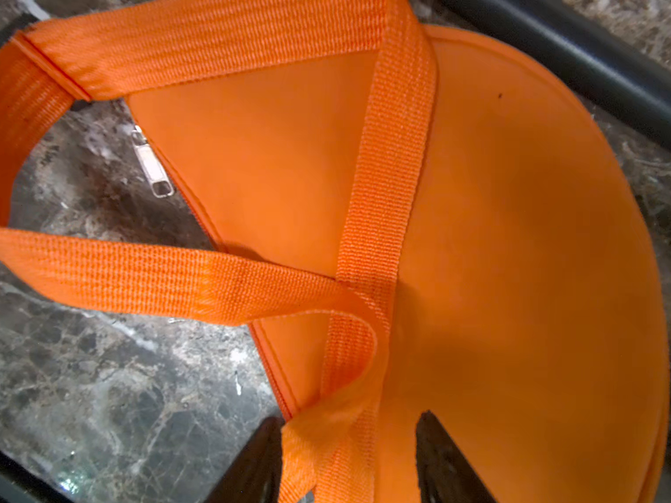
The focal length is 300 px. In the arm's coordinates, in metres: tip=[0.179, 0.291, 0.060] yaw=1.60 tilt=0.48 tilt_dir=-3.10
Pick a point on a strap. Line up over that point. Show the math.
Strap: pixel (133, 270)
Where the gripper would land: (351, 398)
Error right in the image: about -0.075 m
Error up in the image: about 0.048 m
Image right, in the arm's axes = (cos(yaw), sin(yaw)) = (cos(1.60), sin(1.60)) = (-0.029, 1.000)
Image up, in the arm's axes = (-sin(yaw), cos(yaw)) = (-1.000, -0.029)
Move = error right * image right + error up * image up = -0.075 * (-0.029, 1.000) + 0.048 * (-1.000, -0.029) = (-0.046, -0.076) m
Target = tip + move = (0.179, 0.291) + (-0.046, -0.076) = (0.133, 0.215) m
Distance to move = sqrt((-0.046)^2 + (-0.076)^2) = 0.089 m
Lined up already (within 0.02 m)? 0.089 >= 0.02, so no
